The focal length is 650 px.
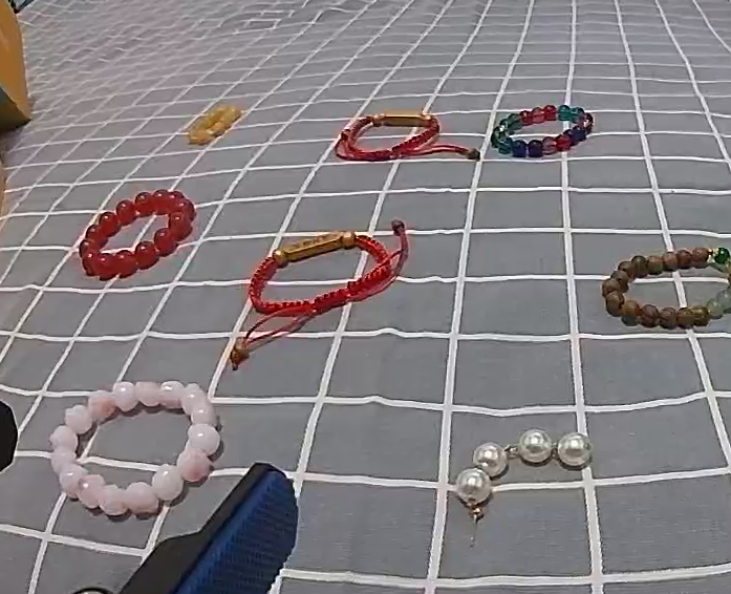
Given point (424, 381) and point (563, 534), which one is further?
point (424, 381)

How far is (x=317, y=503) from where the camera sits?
0.700ft

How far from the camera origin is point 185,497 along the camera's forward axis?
221mm

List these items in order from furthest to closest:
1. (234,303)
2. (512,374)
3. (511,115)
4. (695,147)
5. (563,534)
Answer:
(511,115)
(695,147)
(234,303)
(512,374)
(563,534)

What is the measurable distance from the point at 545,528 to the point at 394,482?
0.054 m

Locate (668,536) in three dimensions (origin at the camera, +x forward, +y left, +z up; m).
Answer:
(0.174, -0.090, -0.076)

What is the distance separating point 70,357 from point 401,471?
7.34 inches

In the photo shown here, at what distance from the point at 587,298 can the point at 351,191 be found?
156mm

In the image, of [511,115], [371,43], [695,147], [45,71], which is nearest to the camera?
[695,147]

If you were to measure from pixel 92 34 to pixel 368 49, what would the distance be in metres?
0.562

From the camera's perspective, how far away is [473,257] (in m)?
0.303

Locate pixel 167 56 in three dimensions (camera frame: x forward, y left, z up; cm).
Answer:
(70.4, 24.9, 27.3)

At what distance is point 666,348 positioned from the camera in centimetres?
23.7

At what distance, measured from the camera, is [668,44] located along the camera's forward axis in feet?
1.727

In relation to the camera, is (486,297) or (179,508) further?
(486,297)

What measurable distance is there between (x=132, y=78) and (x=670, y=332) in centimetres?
61.8

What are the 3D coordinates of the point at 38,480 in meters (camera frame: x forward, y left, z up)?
(0.240, 0.143, -0.073)

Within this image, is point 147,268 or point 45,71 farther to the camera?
point 45,71

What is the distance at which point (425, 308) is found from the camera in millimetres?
281

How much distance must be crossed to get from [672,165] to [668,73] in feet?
0.574

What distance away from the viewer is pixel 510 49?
1.797 ft

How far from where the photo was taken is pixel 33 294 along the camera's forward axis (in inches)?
13.94

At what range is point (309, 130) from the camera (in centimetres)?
44.7
